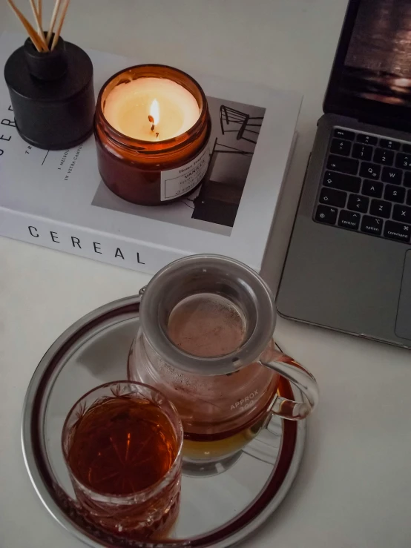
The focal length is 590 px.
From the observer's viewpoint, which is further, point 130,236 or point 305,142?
point 305,142

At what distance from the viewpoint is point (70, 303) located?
485 millimetres

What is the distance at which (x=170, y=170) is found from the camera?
452 millimetres

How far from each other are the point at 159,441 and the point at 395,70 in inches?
15.1

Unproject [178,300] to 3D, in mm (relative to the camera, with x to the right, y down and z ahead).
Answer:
(-17, 16, 360)

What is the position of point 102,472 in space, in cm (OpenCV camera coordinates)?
(-7, 13, 38)

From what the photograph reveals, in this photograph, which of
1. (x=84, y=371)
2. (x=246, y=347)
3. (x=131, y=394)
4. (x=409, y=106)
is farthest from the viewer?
(x=409, y=106)

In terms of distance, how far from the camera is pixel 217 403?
354 millimetres

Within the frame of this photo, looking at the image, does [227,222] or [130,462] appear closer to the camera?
[130,462]

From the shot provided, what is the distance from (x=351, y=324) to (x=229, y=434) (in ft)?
0.50

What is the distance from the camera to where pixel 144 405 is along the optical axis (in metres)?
0.38

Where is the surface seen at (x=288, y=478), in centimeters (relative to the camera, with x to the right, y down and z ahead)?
(6, 15, 42)

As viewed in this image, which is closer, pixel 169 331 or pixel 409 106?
pixel 169 331

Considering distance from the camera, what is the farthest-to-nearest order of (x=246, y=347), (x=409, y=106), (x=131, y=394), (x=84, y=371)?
1. (x=409, y=106)
2. (x=84, y=371)
3. (x=131, y=394)
4. (x=246, y=347)

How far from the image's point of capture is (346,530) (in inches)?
16.1

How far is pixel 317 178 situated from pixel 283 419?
0.22 meters

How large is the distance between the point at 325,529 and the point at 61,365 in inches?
8.9

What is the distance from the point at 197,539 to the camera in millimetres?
392

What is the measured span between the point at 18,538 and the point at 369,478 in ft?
0.82

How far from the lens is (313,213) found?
0.51m

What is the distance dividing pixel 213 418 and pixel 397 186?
29 cm

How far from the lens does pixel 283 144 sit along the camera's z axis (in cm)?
53

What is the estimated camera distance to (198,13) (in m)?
0.66
